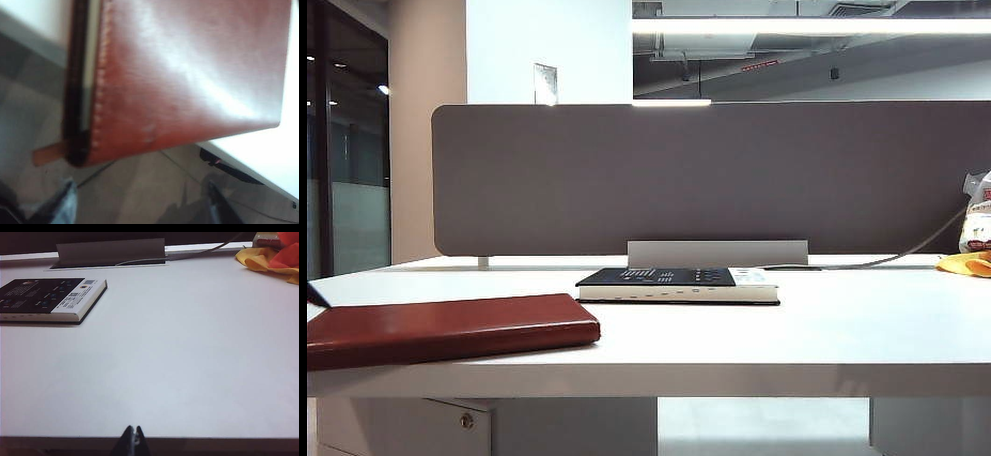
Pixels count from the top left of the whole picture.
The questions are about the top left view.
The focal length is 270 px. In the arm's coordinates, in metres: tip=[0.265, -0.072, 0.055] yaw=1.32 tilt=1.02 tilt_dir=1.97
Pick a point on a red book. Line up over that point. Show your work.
Red book: pixel (191, 45)
Spot straight below the gripper: (116, 183)
Gap right in the image ≈ 0.042 m
Gap up in the image ≈ 0.057 m
Image right, in the arm's axes = (cos(yaw), sin(yaw)) = (cos(1.32), sin(1.32)) = (0.248, 0.969)
Image up, in the arm's axes = (-sin(yaw), cos(yaw)) = (-0.969, 0.248)
Move = gap right × image right + gap up × image up = 0.042 × (0.248, 0.969) + 0.057 × (-0.969, 0.248) = (-0.045, 0.055) m
New position = tip + move = (0.265, -0.072) + (-0.045, 0.055) = (0.220, -0.017) m
Distance to move = √((-0.045)² + 0.055²) = 0.071 m
Lined up already (within 0.02 m)? 0.071 ≥ 0.02, so no
